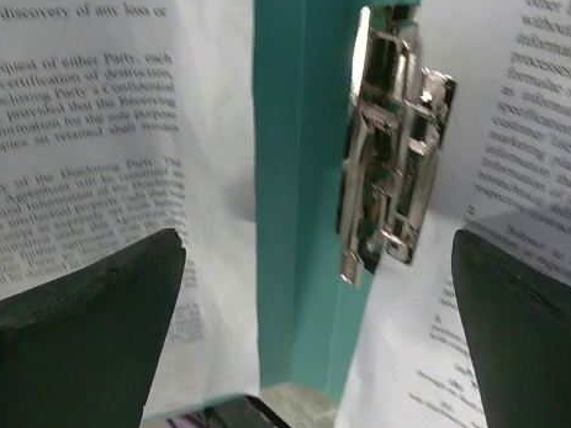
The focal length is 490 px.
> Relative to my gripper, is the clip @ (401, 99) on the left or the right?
The answer is right.
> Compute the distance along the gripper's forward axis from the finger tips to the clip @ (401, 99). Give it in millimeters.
Looks like 27 mm.
